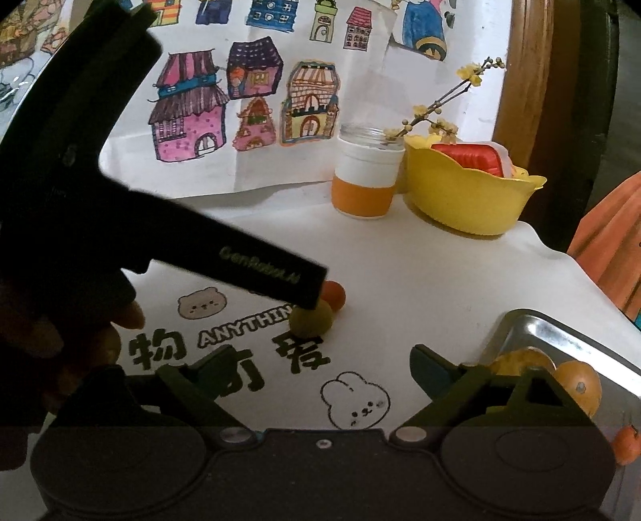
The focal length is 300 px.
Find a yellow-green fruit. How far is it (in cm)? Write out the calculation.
Location: (305, 324)
Opposite edges: (289, 326), (333, 314)
Apparent size = sqrt((333 - 289)^2 + (326 - 314)^2) = 46 px
Actual size ≈ 2.9 cm
Distance from the camera = focal length * actual size / apparent size = 300 * 2.9 / 46 = 18.9 cm
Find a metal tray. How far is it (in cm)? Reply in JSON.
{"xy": [521, 328], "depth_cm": 21.8}
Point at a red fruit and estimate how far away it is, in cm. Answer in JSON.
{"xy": [332, 293], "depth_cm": 21.3}
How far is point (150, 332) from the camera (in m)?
0.18
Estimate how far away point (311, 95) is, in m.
0.29
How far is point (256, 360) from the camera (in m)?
0.18
